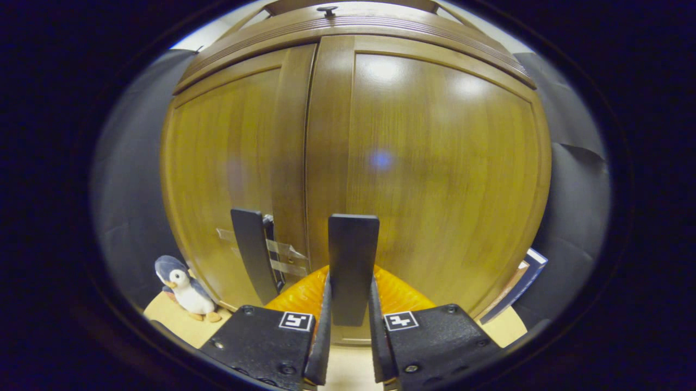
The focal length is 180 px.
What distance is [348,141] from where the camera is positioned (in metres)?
0.131

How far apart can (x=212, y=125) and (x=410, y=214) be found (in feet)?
0.771

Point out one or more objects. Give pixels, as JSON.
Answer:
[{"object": "book", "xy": [522, 282]}, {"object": "penguin plush", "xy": [182, 288]}]

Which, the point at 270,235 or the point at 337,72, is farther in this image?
the point at 270,235

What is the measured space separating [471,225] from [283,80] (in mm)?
242

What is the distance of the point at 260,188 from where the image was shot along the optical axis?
0.491 feet

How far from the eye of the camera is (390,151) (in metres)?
0.130

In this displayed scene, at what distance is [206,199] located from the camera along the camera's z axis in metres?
0.158

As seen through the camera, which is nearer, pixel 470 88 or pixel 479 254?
pixel 470 88

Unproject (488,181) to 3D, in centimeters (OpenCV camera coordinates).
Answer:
(13.1, -2.0, 12.5)

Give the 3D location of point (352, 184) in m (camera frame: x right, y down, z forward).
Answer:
(0.002, -0.014, 0.141)

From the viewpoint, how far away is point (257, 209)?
0.513ft

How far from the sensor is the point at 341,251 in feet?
0.346

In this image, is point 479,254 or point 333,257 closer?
point 333,257

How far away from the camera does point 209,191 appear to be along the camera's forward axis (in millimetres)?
155

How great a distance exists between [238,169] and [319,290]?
145 millimetres

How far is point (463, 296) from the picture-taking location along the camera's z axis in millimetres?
170

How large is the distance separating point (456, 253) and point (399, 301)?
0.360ft
